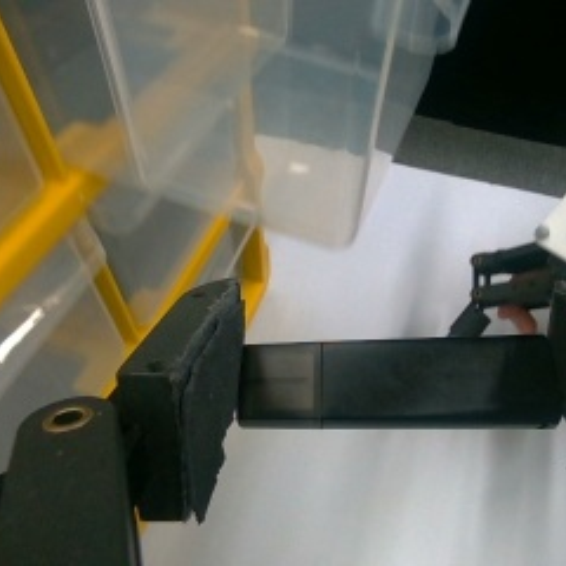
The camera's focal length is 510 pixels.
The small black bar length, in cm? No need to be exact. 5 centimetres.
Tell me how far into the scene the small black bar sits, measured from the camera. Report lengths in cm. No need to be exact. 9 centimetres.
